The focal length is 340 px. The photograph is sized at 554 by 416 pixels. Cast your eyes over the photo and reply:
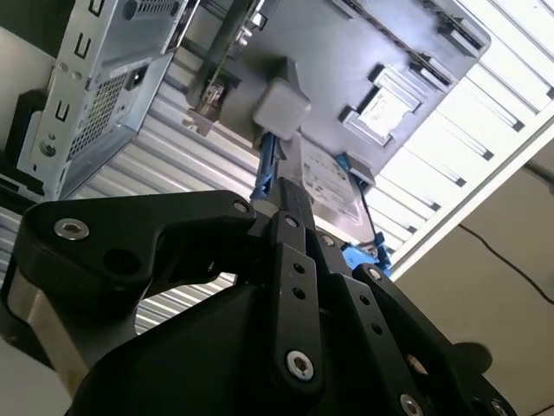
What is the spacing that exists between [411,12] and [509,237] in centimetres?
143.2

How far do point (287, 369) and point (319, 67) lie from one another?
308mm

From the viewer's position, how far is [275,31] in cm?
30.6

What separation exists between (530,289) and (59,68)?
194.8cm

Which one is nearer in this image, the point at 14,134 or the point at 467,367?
the point at 467,367

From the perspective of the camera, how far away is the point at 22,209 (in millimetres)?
218

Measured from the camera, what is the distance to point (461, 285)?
1.554 meters

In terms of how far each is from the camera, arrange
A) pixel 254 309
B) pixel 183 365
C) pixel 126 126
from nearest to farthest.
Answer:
pixel 183 365, pixel 254 309, pixel 126 126

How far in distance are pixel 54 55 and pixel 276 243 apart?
173mm

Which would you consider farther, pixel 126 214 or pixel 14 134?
pixel 14 134

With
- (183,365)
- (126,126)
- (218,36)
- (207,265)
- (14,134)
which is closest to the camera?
(183,365)

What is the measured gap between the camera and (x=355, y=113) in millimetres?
335

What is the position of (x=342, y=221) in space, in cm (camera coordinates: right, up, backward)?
(5.0, -1.1, -26.0)

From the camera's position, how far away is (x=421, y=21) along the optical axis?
0.299m

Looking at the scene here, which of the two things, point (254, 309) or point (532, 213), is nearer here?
point (254, 309)

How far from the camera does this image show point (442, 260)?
1.479 m

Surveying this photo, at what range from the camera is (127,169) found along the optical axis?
38.7 cm

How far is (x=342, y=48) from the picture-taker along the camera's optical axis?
312 mm

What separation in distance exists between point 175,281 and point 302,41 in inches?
10.92

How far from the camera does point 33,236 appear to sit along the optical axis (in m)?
0.065

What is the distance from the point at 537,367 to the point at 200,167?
233.2cm

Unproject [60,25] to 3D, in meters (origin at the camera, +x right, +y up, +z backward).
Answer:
(-0.138, 0.116, -0.216)

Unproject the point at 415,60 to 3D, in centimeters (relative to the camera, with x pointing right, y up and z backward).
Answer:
(12.9, 13.6, -31.5)
